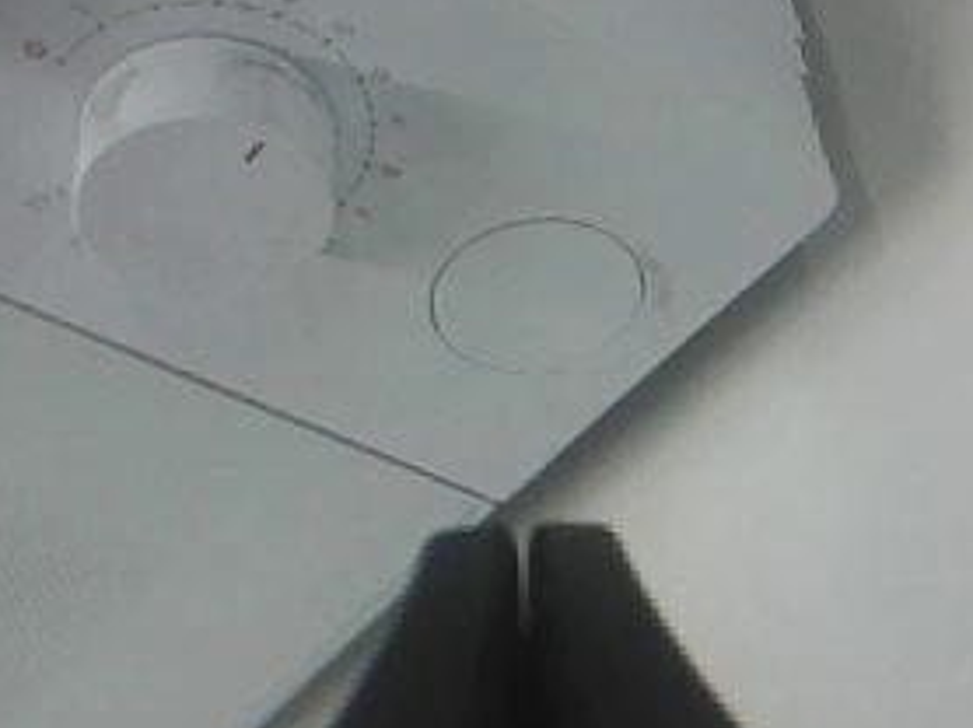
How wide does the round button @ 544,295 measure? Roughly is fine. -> 4 cm
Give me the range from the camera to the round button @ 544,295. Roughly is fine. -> 29 cm
